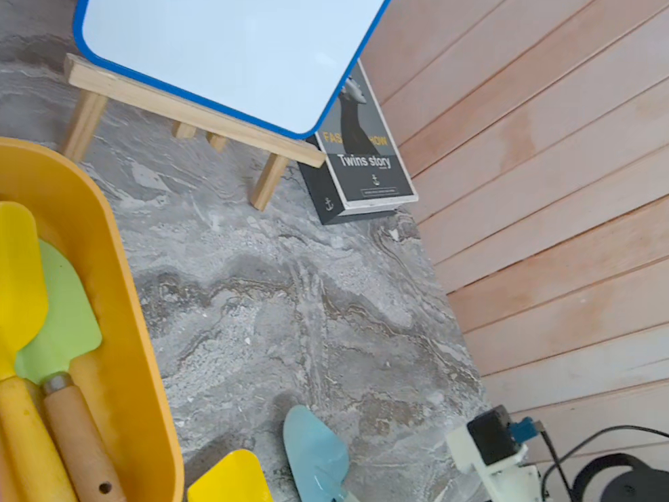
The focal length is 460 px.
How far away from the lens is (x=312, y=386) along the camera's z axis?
1.461 feet

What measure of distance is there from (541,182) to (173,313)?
526 mm

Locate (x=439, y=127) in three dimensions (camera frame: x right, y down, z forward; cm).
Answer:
(16.3, -17.7, 72.9)

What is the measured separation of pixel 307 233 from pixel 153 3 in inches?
10.62

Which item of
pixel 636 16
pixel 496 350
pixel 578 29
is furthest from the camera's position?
pixel 496 350

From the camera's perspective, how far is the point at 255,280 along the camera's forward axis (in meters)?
0.445

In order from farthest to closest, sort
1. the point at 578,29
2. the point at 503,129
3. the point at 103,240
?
the point at 503,129 → the point at 578,29 → the point at 103,240

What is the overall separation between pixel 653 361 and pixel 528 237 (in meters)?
0.220

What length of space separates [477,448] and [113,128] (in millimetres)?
385

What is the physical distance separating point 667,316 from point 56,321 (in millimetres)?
672

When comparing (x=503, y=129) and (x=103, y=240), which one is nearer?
(x=103, y=240)

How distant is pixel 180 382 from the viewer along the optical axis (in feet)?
1.161

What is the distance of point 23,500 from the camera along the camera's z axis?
0.255m

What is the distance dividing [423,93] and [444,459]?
50.8 cm

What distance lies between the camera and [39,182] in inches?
11.76

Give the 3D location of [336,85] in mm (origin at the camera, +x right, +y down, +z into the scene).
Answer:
(1, -137, 419)

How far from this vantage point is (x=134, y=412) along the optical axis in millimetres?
285

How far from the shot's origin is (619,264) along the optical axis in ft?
1.988

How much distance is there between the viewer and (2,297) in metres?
0.270

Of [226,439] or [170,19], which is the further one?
[226,439]

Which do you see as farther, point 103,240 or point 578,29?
point 578,29

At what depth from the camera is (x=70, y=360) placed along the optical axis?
11.59 inches

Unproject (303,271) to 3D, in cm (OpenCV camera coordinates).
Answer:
(-3.5, 2.3, 49.8)
